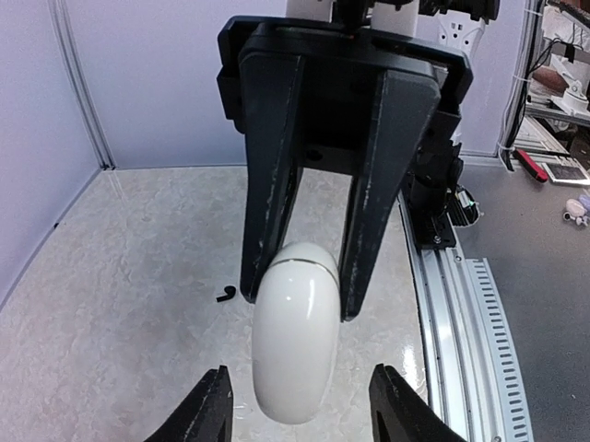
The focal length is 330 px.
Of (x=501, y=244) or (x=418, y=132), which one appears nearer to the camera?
(x=418, y=132)

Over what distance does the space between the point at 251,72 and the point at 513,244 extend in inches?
21.44

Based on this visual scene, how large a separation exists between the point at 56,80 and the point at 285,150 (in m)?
0.795

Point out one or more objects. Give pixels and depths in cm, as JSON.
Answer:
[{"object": "charging case", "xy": [295, 350], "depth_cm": 7.3}, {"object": "slotted metal rail", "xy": [470, 341], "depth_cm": 35.8}]

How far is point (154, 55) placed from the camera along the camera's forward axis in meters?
0.603

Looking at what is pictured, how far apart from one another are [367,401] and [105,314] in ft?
1.258

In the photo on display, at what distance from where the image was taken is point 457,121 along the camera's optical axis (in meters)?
0.117

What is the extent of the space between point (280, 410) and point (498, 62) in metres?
0.743

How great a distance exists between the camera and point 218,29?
1.849 ft

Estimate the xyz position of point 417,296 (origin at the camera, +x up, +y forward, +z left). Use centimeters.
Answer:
(-10.4, 42.2, -16.8)

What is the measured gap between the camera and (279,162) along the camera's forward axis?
0.091 m

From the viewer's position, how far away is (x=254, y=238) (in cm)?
8.9

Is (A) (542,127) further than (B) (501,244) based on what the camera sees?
Yes

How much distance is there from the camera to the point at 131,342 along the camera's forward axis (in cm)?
38.6

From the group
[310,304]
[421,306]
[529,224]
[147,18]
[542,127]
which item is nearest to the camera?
[310,304]

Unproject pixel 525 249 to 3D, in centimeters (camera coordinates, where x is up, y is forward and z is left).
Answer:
(-4.7, 46.0, -39.1)

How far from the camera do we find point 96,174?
74.6 centimetres

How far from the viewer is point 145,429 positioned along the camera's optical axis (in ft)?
0.975
